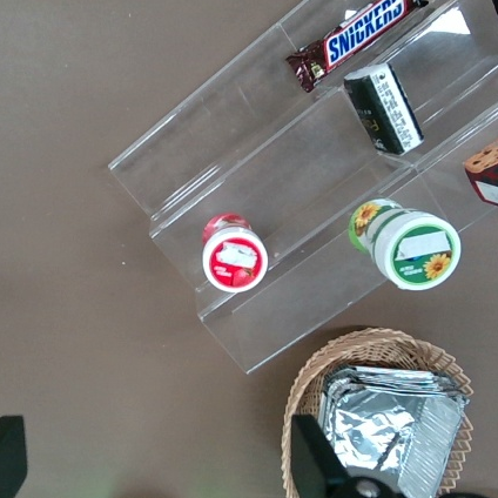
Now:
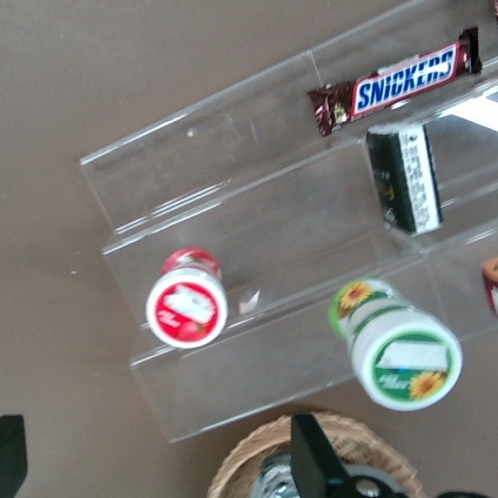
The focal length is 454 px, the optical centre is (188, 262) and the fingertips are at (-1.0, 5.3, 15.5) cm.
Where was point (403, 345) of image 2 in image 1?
[411, 239]
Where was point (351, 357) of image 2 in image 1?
[375, 260]
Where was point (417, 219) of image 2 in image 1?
[402, 140]
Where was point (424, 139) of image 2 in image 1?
[391, 74]
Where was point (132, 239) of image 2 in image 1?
[172, 218]
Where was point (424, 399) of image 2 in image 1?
[439, 277]
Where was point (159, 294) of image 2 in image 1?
[210, 253]
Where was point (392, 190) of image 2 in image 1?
[376, 123]
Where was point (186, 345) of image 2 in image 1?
[241, 289]
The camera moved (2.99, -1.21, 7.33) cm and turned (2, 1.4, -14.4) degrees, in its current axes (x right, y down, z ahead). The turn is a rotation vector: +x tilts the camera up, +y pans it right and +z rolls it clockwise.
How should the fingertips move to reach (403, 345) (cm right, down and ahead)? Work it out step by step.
In image 1: (411, 239)
Lens distortion: small
With the camera's turn undone = (411, 239) rotated by (-2, -1.4, 14.4) degrees = (394, 309)
Shift in y = 309 - 345 = -36 px
Pixels from centre = 309 - 262 = 47 px
Depth = (focal length * move down - pixels from centre * move ahead) / shift = (454 * (-1.21) - 47 * 7.33) / (-36) = (-549.34 - 344.51) / (-36) = -893.85 / (-36) = 24.8 cm
Right of the camera = (x - centre x) * depth / focal length = (403 - 188) * 24.8 / 454 = 11.7 cm
Down from the camera = (y - centre y) * depth / focal length = (345 - 262) * 24.8 / 454 = 4.5 cm
Offset = (right, down, depth) - fingertips = (11.7, 4.5, 24.8) - (-1.0, 5.3, 15.5) = (12.7, -0.8, 9.3) cm
Between the fingers? no
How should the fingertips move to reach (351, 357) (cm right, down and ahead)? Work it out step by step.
In image 1: (375, 260)
Lens distortion: small
With the camera's turn undone = (375, 260) rotated by (-2, -1.4, 14.4) degrees = (355, 320)
Shift in y = 320 - 357 = -37 px
Pixels from centre = 320 - 262 = 58 px
Depth = (focal length * move down - pixels from centre * move ahead) / shift = (454 * (-1.21) - 58 * 7.33) / (-37) = (-549.34 - 425.14) / (-37) = -974.48 / (-37) = 26.3 cm
Right of the camera = (x - centre x) * depth / focal length = (351 - 188) * 26.3 / 454 = 9.4 cm
Down from the camera = (y - centre y) * depth / focal length = (357 - 262) * 26.3 / 454 = 5.5 cm
Offset = (right, down, depth) - fingertips = (9.4, 5.5, 26.3) - (-1.0, 5.3, 15.5) = (10.4, 0.2, 10.8) cm
Between the fingers? no
